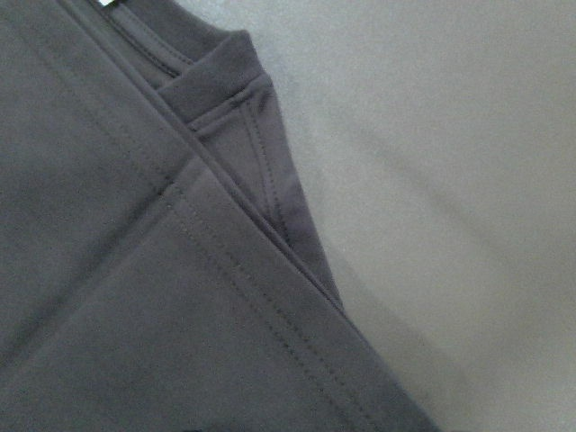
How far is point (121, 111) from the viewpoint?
6.19 inches

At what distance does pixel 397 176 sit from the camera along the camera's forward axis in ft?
0.498

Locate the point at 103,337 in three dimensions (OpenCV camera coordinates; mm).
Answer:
(-67, 44, 149)

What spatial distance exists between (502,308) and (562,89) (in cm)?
8.3

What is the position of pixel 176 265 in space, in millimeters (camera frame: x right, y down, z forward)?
(-41, 18, 151)

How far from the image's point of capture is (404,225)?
150 millimetres

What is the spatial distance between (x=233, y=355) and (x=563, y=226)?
12.6 cm

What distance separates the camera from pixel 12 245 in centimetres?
15.5

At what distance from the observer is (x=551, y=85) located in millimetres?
152

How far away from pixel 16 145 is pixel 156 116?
5.5 centimetres

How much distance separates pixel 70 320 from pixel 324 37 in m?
0.141

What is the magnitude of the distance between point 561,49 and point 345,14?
0.081 metres

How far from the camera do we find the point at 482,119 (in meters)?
0.152

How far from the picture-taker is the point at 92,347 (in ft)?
0.490

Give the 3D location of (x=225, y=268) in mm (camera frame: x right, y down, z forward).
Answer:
(-23, 19, 150)

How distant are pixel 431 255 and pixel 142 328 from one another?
107 mm

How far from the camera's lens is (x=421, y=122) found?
153 millimetres

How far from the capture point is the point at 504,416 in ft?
0.468
